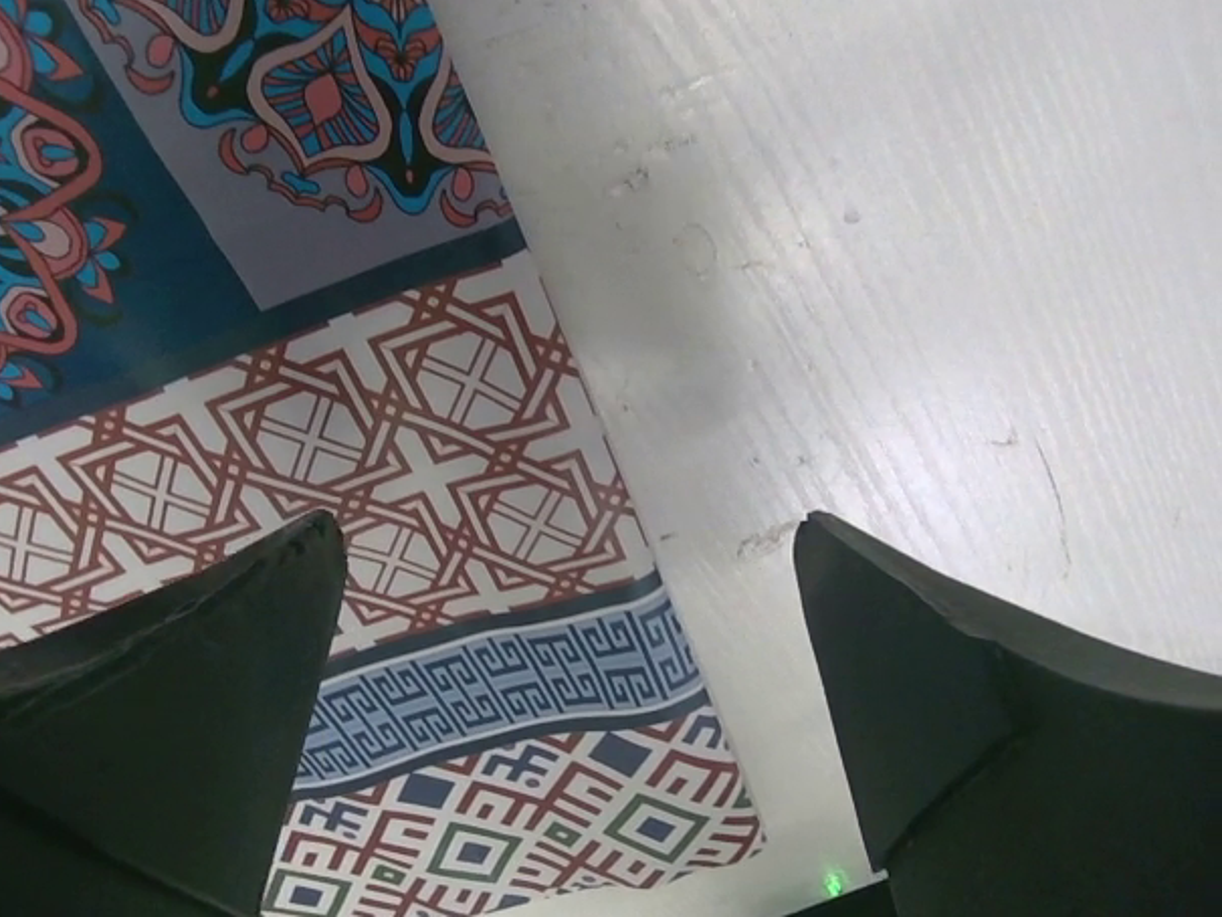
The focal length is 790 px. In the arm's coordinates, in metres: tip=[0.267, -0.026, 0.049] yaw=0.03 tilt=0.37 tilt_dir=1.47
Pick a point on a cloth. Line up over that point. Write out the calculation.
Cloth: pixel (237, 295)
Spot straight below the gripper: (565, 450)
Gap right in the picture ≈ -0.064 m
Gap up in the picture ≈ 0.038 m
Picture right, in the arm's axes = (cos(yaw), sin(yaw)) = (cos(0.03), sin(0.03)) = (1.000, 0.030)
Picture up, in the arm's axes = (-sin(yaw), cos(yaw)) = (-0.030, 1.000)
Move = gap right × picture right + gap up × picture up = -0.064 × (1.000, 0.030) + 0.038 × (-0.030, 1.000) = (-0.065, 0.036) m
Goal = tip + move = (0.267, -0.026) + (-0.065, 0.036) = (0.202, 0.010) m
Distance to move = √((-0.065)² + 0.036²) = 0.074 m
Lined up before moving (within 0.02 m)? 0.074 ≥ 0.02, so no
